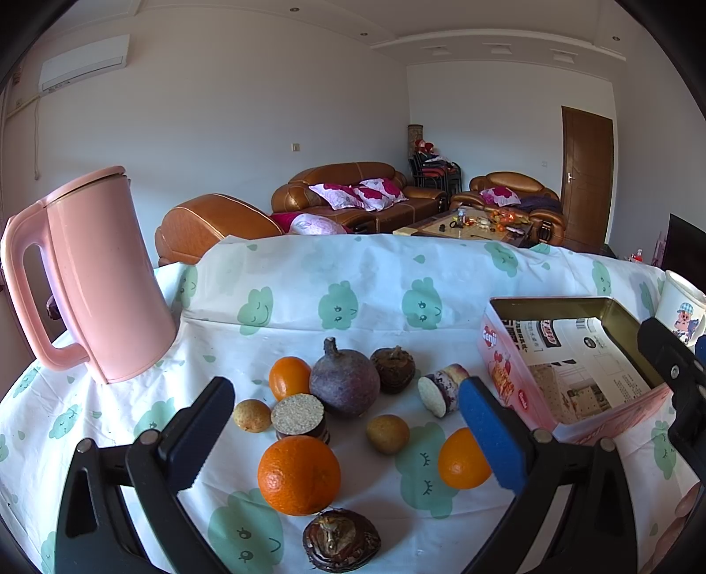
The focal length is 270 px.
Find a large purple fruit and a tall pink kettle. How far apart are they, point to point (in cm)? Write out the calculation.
Large purple fruit: at (344, 379), depth ≈ 16.8 cm
Tall pink kettle: at (128, 321), depth ≈ 21.5 cm
Offset in the image plane ≈ 22.8 cm
Depth offset = 21.5 - 16.8 = 4.7 cm
Total distance = sqrt(offset in the image plane^2 + depth offset^2) = sqrt(22.8^2 + 4.7^2) = 23.3 cm
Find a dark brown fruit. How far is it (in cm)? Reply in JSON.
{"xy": [396, 367], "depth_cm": 20.2}
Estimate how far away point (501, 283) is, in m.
0.282
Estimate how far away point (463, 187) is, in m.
3.849
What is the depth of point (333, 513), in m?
0.109
